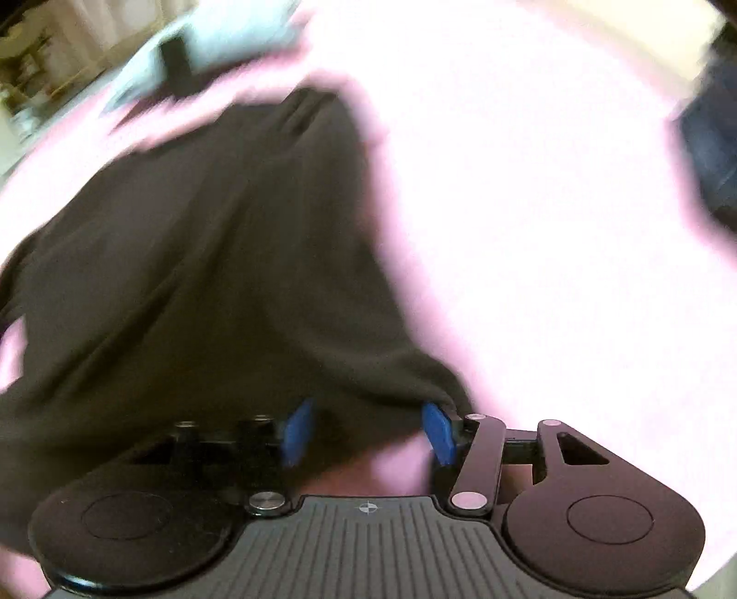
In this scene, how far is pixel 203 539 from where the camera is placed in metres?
0.04

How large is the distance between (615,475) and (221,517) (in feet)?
0.27

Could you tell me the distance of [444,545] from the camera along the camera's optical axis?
0.05m

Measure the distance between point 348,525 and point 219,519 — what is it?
0.02 m

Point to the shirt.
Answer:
(207, 277)

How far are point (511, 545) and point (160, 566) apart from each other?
2.27 inches

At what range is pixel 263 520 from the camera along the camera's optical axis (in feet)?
0.17

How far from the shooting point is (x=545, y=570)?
0.04 meters

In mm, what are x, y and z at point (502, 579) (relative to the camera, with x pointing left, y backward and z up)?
(-21, -38, -40)

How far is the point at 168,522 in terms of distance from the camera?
0.153 ft

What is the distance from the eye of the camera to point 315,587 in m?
0.04

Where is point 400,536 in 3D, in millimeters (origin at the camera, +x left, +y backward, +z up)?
(-6, -50, -37)

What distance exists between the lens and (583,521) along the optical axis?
0.150 ft

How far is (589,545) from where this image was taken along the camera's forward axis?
0.04 m
